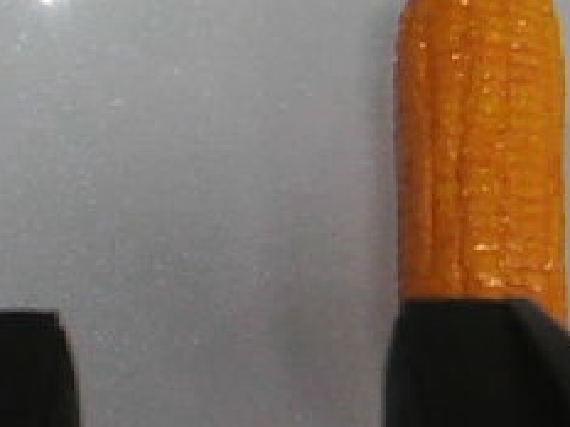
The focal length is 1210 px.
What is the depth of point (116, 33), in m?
0.361
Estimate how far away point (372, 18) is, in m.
0.359
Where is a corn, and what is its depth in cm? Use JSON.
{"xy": [477, 77], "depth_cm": 30.3}
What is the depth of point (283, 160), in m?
0.340
